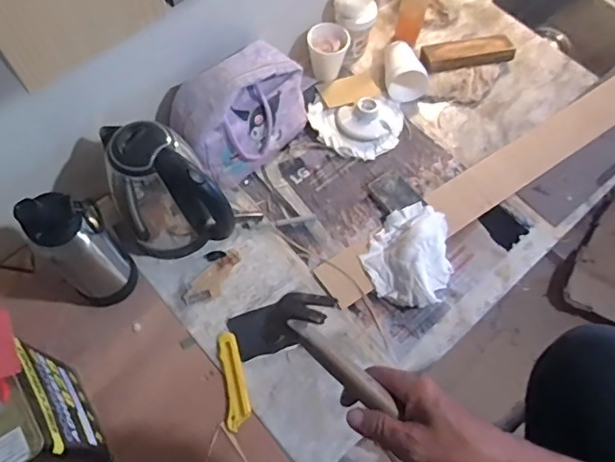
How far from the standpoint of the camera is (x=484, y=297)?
33.66 inches

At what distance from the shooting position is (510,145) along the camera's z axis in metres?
0.97

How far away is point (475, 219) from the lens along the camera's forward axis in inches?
35.52

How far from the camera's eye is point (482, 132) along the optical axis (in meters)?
0.99

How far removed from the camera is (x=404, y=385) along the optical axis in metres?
0.44

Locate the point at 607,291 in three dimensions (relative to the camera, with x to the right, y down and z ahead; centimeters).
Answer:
(88.2, 17.8, 157.2)

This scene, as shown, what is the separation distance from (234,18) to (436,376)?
1188mm

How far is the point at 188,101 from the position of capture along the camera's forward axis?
0.81 m

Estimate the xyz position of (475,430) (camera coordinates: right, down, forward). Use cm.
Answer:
(13.0, 15.4, 41.1)

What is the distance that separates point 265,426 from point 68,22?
619 mm

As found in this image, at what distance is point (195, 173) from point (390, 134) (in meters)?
0.41

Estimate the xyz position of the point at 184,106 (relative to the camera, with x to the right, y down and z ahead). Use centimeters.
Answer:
(-19.0, -19.2, 82.1)

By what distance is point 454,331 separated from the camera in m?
0.83

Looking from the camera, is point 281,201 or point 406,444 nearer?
point 406,444

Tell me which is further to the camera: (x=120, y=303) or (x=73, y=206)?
(x=120, y=303)

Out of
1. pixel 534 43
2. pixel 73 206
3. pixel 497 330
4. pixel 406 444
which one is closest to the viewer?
pixel 406 444

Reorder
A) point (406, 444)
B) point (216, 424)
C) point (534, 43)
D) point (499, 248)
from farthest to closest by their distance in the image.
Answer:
1. point (534, 43)
2. point (499, 248)
3. point (216, 424)
4. point (406, 444)

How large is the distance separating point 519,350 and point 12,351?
138.4 cm

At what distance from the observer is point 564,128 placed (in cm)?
101.8

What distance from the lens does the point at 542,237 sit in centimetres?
89.4

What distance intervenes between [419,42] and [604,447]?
2.658 ft

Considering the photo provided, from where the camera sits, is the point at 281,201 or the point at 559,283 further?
the point at 559,283

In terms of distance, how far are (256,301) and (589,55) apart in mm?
1208
